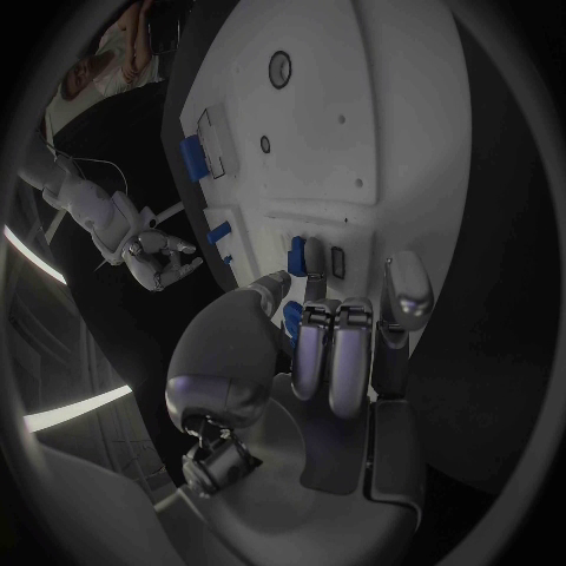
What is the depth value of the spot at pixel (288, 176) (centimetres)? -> About 11.6 centimetres from the camera.
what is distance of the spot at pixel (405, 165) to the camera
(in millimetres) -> 63 millimetres from the camera.
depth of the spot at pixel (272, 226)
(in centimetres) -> Approximately 16.2 centimetres.
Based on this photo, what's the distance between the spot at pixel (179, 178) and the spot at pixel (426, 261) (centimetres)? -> Best guess: 61.7 centimetres.
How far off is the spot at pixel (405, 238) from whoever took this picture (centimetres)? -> Approximately 8.2 centimetres.
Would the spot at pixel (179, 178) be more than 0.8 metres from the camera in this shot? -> No.
